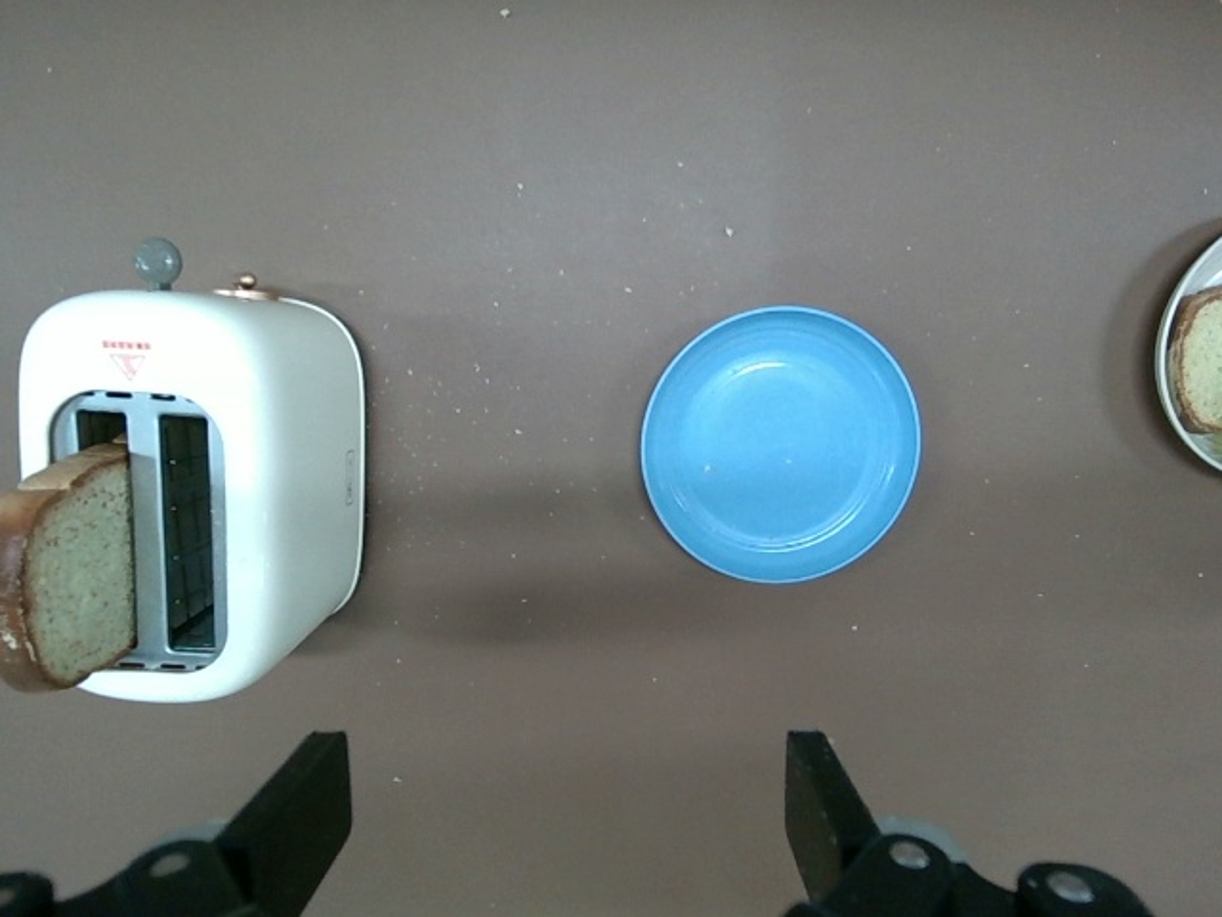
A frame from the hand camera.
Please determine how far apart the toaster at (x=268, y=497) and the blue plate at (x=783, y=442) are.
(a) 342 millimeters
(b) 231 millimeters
a
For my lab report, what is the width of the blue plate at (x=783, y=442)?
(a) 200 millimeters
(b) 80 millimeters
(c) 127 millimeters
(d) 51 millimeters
a
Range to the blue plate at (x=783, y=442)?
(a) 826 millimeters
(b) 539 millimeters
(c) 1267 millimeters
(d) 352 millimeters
b
